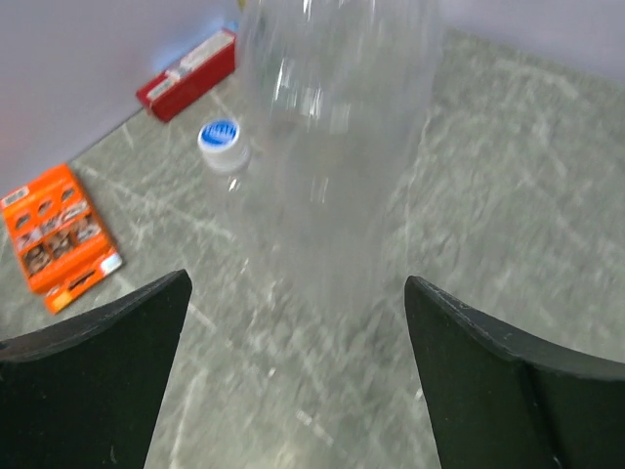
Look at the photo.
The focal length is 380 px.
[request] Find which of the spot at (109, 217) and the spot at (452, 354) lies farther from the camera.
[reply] the spot at (109, 217)
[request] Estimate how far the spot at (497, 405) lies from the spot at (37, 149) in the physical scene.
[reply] about 658mm
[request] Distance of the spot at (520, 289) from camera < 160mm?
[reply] nope
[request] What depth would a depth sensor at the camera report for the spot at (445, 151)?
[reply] about 497mm
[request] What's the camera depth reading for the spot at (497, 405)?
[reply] about 81mm
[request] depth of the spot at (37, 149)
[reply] about 546mm
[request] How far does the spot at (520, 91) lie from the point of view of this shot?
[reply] about 537mm
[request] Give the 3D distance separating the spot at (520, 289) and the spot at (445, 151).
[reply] about 200mm
